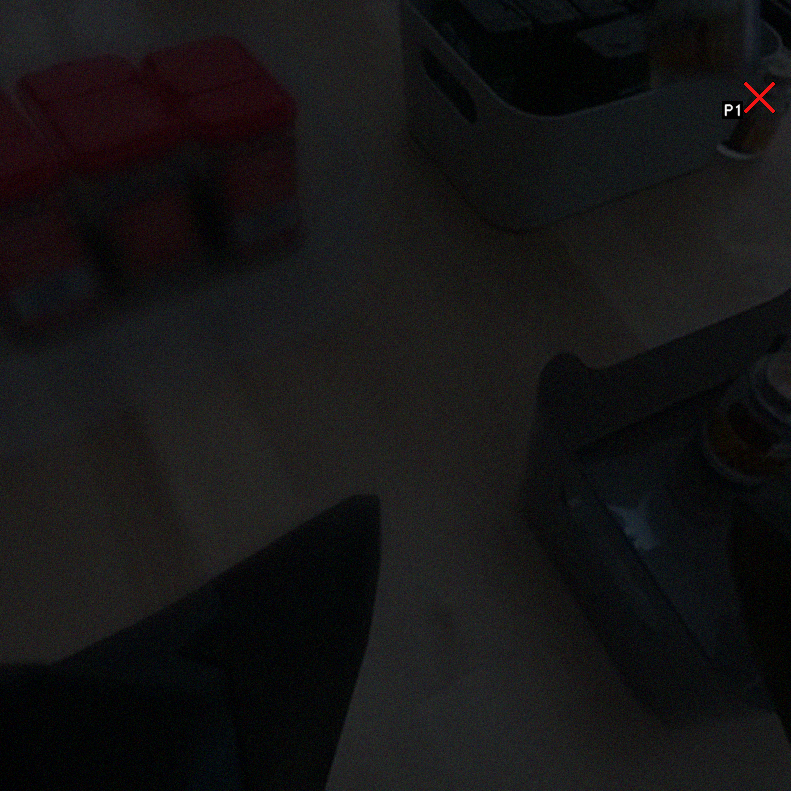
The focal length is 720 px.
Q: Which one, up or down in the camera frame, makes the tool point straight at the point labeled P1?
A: In image space, the end effector points at the point labeled P1 after moving up.
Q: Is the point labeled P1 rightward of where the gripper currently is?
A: Yes.
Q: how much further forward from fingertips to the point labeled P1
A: For the fingertips to be even with the point labeled P1, the arm must advance 38.2cm.
